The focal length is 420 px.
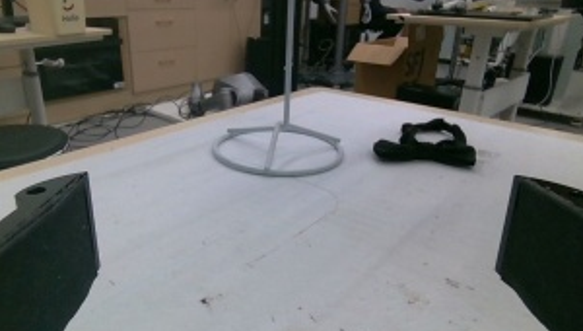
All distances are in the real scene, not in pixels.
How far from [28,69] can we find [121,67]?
1.028 m

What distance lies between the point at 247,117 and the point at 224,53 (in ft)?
9.377

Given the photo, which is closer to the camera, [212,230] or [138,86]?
[212,230]

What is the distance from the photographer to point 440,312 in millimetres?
235

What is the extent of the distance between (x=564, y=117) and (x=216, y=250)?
3.187 metres

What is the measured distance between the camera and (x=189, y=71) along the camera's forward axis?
3.060m

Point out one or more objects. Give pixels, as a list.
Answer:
- black bow tie (426,141)

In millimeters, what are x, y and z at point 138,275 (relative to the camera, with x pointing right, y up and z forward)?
(-92, -66, 246)

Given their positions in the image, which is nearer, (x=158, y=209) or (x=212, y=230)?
(x=212, y=230)

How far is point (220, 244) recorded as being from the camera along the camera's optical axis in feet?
0.925

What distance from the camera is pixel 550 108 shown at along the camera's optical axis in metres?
3.003

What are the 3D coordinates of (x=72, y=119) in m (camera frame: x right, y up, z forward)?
(-1.370, 0.287, 2.528)

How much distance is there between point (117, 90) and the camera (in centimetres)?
270.4

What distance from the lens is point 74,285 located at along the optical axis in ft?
0.250

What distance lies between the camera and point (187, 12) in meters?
2.918

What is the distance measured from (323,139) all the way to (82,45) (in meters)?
2.487

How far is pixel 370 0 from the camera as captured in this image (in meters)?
3.601

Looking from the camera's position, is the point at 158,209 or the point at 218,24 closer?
the point at 158,209
